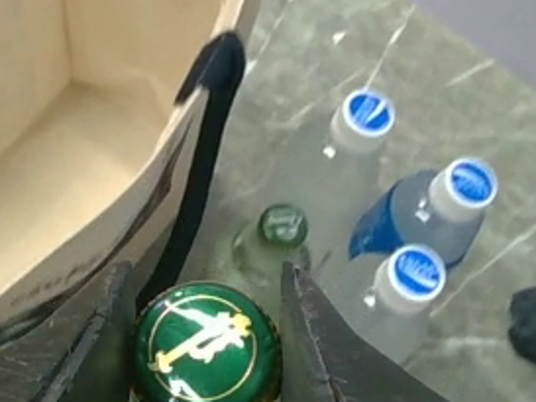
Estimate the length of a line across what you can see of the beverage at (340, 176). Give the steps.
Real size ≈ 6.0 cm
Edges: (289, 145), (373, 197)
Apparent size = √((373 − 289)² + (197 − 145)²) = 99 px
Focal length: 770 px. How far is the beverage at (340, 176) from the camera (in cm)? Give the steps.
Distance from the camera = focal length × real size / apparent size = 770 × 6.0 / 99 = 46.7 cm
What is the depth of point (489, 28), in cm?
71.7
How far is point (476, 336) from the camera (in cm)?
60.4
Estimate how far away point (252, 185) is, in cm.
62.7
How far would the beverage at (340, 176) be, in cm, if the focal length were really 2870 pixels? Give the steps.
Distance from the camera = focal length × real size / apparent size = 2870 × 6.0 / 99 = 173.9 cm
